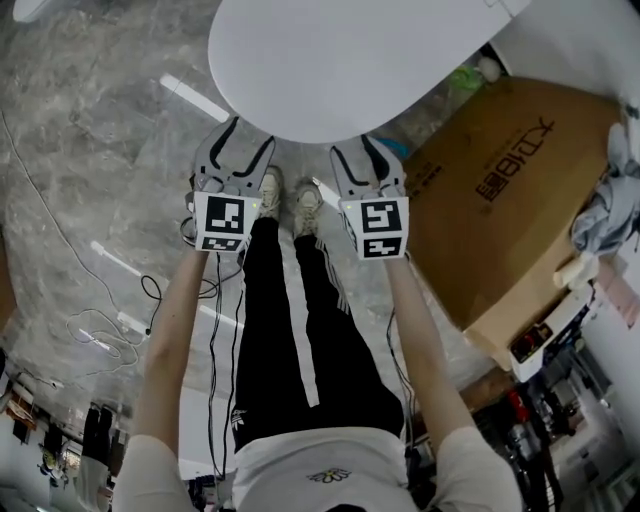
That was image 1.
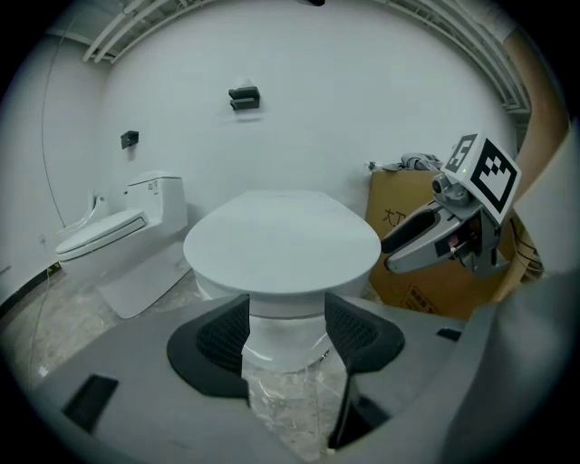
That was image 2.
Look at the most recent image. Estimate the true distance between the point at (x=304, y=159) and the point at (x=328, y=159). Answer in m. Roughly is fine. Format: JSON {"result_m": 0.14}
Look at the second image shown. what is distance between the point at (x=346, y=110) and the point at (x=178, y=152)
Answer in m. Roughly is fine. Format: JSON {"result_m": 1.17}
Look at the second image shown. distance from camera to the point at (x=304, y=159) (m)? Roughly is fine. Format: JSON {"result_m": 0.77}
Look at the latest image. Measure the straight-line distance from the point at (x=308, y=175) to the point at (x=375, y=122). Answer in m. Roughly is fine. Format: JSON {"result_m": 0.58}
